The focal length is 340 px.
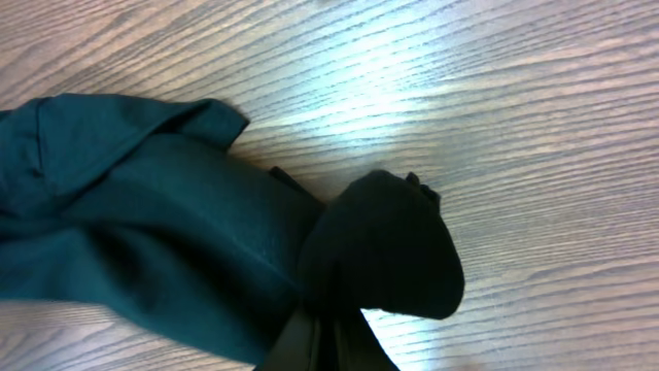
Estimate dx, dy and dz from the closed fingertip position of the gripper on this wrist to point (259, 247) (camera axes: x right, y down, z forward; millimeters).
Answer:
(-55, 18, 181)

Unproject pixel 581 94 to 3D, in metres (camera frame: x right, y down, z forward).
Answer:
(0.183, -0.064, 0.238)

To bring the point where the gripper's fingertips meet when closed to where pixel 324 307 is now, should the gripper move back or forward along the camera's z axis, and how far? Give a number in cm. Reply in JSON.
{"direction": "back", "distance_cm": 1.7}

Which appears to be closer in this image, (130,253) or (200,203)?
(200,203)

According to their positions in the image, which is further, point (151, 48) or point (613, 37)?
point (151, 48)

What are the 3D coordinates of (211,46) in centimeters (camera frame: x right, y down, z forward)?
(-9.6, -11.5, 27.8)

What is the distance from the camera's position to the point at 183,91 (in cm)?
29.0

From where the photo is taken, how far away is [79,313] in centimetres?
35.9

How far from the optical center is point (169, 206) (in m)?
0.30

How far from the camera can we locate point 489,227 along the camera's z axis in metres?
0.27

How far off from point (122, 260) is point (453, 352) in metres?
0.32

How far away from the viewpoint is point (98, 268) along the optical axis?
31.4cm

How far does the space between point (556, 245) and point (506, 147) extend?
0.09m

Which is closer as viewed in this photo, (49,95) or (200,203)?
(200,203)

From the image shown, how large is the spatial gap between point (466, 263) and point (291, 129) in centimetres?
18.3

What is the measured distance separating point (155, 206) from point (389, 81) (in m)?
0.23

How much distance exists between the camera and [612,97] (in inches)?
9.24

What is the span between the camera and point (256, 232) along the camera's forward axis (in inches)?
10.79

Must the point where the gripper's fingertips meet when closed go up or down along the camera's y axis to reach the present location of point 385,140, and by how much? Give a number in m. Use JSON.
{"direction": "up", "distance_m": 0.069}

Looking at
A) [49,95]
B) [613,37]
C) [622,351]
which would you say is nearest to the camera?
[613,37]

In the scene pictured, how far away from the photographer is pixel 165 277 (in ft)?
0.99

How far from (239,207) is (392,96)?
0.15 meters

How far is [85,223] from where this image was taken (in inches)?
12.67

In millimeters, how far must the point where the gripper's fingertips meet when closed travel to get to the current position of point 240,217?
194

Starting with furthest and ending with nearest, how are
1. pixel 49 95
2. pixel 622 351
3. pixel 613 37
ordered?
pixel 49 95 > pixel 622 351 > pixel 613 37

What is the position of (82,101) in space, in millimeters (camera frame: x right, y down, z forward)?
(-220, -74, 299)

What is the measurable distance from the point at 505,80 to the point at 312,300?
0.24 metres
